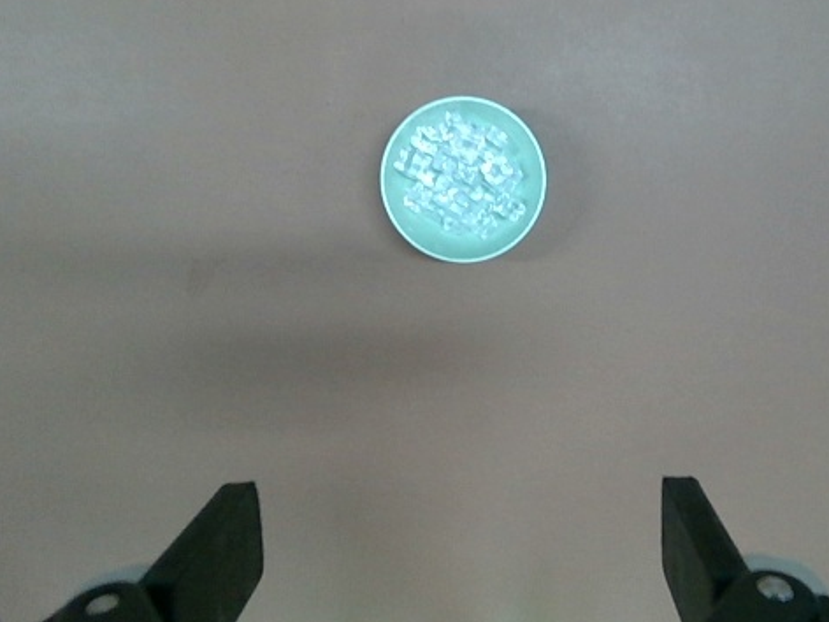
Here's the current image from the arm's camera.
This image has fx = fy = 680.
Is the ice beyond where the jaws end up after a 29 in advance along their pointing direction? Answer yes or no.
Answer:
No.
Is the bowl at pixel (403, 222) beyond where the jaws end up after a 10 in advance along their pointing direction? Answer yes or no.
Answer:
Yes.
Determine whether the gripper is lined up with the bowl to a tolerance of 1 in. Answer yes or no.
Answer:
No.
If you want to line up with the ice, is it a left or a right move?
Answer:
Left.
